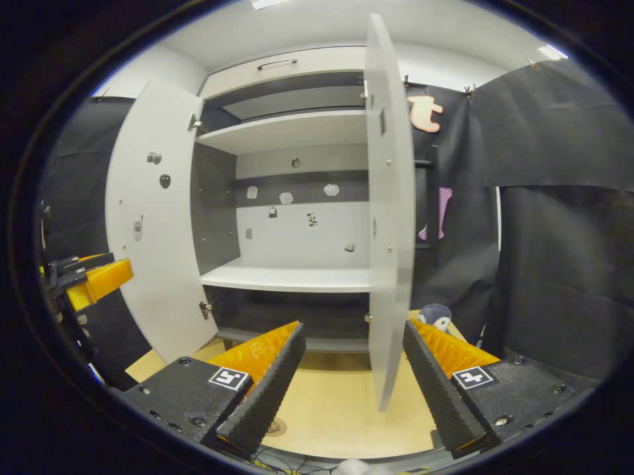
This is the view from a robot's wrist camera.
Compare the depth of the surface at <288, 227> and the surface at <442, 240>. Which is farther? the surface at <442, 240>
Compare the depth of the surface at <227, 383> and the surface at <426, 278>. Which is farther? the surface at <426, 278>
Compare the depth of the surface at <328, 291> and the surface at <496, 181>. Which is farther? the surface at <496, 181>
